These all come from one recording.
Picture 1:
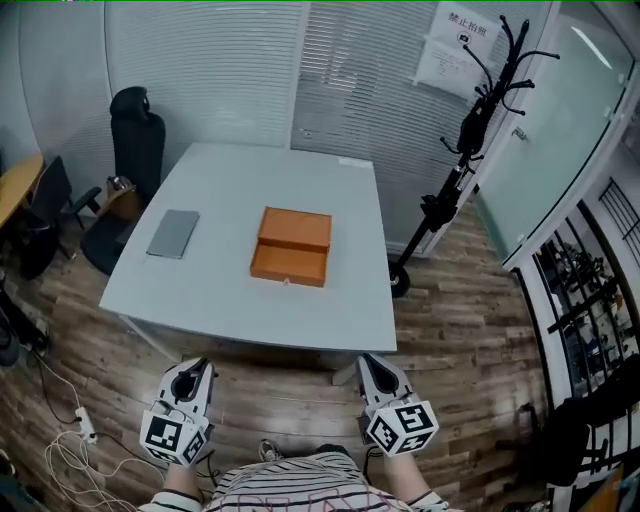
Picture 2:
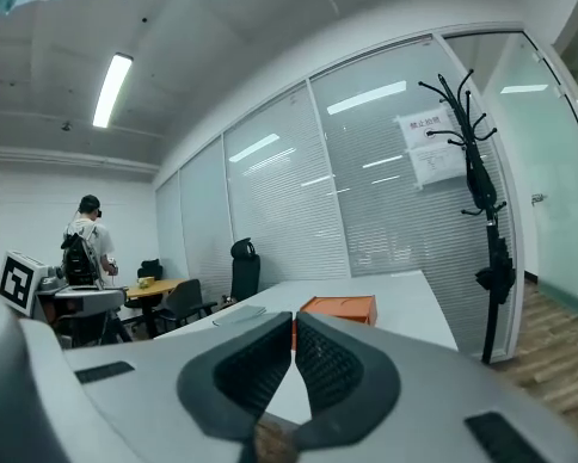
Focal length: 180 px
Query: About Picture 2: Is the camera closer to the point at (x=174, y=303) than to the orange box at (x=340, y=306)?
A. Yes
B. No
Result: B
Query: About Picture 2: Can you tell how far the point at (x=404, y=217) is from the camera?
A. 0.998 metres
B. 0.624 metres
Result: A
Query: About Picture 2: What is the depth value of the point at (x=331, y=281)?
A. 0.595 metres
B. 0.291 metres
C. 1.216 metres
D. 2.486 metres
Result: C
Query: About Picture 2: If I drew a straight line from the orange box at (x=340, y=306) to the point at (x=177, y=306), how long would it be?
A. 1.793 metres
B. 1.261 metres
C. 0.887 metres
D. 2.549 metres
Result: A
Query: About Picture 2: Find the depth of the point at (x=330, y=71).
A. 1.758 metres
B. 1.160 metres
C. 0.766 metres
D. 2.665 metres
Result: B
